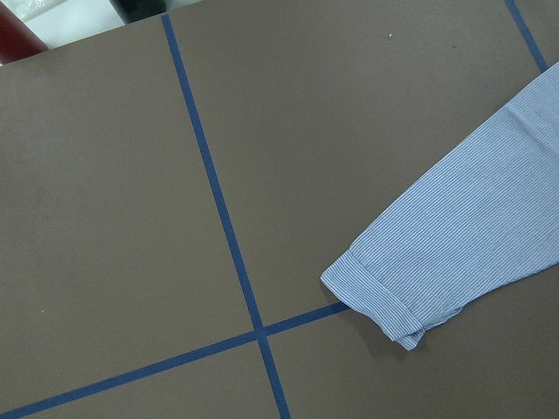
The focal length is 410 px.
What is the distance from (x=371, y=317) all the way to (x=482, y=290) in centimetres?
12.1

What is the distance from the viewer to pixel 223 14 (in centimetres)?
49.7

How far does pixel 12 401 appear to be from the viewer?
0.43 metres

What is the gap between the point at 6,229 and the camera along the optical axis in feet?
1.51

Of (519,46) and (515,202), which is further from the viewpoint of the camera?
(519,46)

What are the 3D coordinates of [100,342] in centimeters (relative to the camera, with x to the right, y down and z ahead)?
(-19.2, 13.9, 43.3)

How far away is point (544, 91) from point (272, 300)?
387 mm

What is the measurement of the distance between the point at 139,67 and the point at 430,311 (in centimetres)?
43.1

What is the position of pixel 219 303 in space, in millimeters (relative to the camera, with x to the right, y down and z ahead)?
(-64, 98, 434)

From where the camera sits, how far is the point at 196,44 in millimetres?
491

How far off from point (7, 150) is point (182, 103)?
215 millimetres

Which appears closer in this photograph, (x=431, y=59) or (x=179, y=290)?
(x=179, y=290)

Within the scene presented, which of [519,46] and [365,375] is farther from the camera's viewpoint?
[519,46]

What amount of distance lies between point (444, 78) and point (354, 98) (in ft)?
0.35

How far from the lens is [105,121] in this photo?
1.570ft

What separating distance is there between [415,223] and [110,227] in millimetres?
336

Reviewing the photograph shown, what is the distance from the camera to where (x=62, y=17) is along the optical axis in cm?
61.6

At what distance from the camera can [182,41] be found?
0.49 metres

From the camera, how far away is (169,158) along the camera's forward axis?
0.47m

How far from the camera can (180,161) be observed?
1.527 ft

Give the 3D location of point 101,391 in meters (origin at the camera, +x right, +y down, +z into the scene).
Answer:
(-0.186, 0.188, 0.424)
